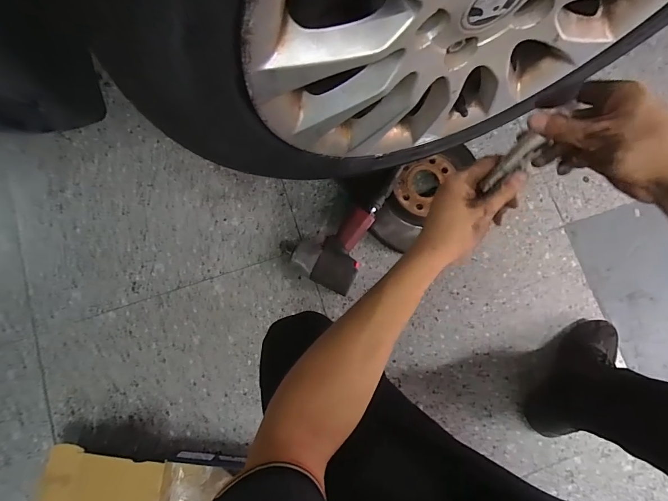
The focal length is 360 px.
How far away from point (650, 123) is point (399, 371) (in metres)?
0.605

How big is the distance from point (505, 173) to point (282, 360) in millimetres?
362

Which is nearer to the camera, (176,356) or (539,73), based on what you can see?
(539,73)

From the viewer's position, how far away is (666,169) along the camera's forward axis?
0.274m

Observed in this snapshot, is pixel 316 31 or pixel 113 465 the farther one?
pixel 113 465

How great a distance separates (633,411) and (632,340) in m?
0.287

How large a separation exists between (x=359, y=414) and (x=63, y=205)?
0.768 metres

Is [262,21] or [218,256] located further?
[218,256]

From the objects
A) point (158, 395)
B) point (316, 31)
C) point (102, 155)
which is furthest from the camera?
point (102, 155)

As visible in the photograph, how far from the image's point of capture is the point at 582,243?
85.2 cm

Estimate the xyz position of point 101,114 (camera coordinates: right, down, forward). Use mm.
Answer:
(-216, -126, 337)

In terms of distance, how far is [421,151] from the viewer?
1.761ft

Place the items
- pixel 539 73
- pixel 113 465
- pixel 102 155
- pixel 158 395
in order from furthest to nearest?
pixel 102 155
pixel 158 395
pixel 113 465
pixel 539 73

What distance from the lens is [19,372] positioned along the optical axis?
675 millimetres

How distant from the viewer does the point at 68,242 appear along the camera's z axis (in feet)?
2.503

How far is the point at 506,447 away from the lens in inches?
29.23

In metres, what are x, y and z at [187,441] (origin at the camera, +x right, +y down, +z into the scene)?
(-0.299, 0.390, 0.742)

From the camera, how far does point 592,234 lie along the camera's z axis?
0.845m

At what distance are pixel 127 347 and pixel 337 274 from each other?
468 millimetres

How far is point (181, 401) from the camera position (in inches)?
29.26

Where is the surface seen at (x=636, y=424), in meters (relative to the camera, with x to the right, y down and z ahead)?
(0.495, 0.285, 0.592)

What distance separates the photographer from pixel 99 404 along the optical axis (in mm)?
724

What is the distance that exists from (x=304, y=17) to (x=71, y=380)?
2.614 ft
